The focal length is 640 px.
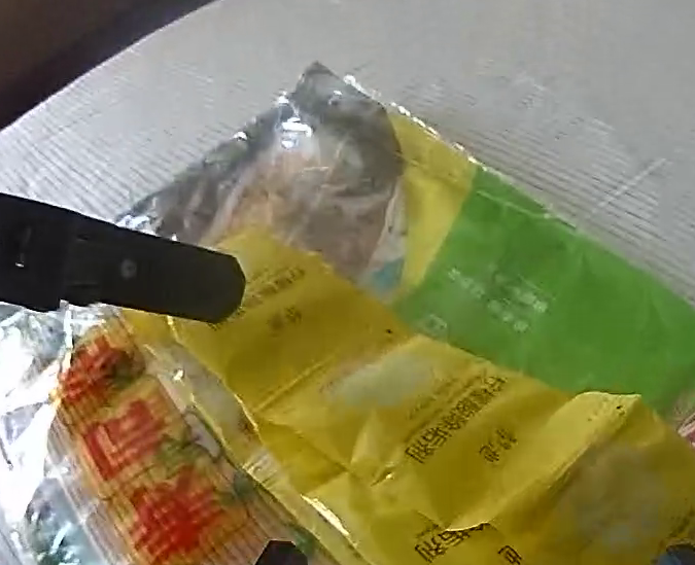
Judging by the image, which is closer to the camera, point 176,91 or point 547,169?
point 547,169

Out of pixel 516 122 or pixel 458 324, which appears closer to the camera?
pixel 458 324

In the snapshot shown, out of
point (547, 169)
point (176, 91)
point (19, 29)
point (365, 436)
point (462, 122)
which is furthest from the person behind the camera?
point (19, 29)

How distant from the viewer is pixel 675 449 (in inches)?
5.37

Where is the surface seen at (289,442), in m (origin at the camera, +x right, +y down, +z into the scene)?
(-0.016, 0.041, 0.161)

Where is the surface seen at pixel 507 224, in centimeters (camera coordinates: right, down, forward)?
(5.8, -2.2, 22.7)

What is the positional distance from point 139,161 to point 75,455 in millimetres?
180

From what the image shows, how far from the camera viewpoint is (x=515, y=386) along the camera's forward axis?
0.535ft

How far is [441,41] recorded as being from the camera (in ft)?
1.15

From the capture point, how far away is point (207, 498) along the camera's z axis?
169 mm

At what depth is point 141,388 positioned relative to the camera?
20.2 centimetres

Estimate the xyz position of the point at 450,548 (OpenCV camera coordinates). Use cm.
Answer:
(2.1, 5.7, 12.8)

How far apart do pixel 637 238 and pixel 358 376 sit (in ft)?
0.41

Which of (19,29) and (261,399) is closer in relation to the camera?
(261,399)

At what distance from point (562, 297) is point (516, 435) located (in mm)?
69

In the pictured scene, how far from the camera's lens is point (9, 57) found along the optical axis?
74.8cm

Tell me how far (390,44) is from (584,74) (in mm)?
114

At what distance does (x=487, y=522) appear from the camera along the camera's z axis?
130mm

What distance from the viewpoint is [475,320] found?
0.20 meters

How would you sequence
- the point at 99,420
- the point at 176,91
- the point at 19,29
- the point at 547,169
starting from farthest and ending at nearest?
the point at 19,29 > the point at 176,91 > the point at 547,169 > the point at 99,420

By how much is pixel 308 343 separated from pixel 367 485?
0.05m

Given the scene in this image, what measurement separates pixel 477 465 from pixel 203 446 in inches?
3.29

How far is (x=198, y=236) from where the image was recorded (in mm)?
260
